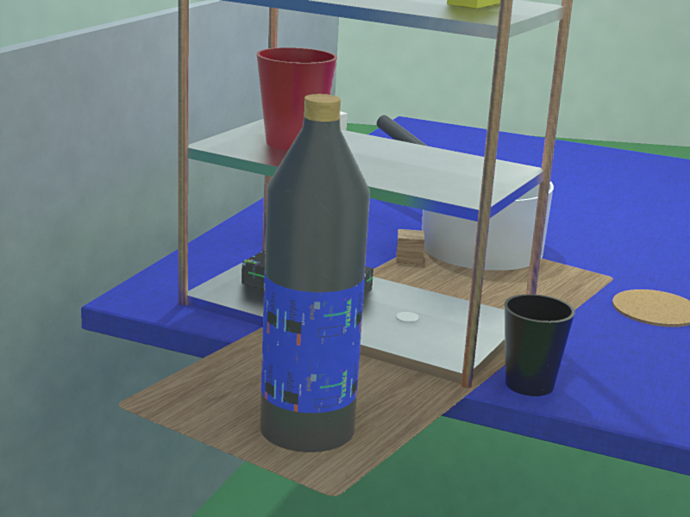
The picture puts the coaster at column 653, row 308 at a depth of 1.338 metres.
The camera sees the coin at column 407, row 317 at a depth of 1.247 metres.
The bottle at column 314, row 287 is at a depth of 0.937 metres.
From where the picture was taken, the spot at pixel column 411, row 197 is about 1.098 metres away.
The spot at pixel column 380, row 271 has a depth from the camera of 1.410 metres.
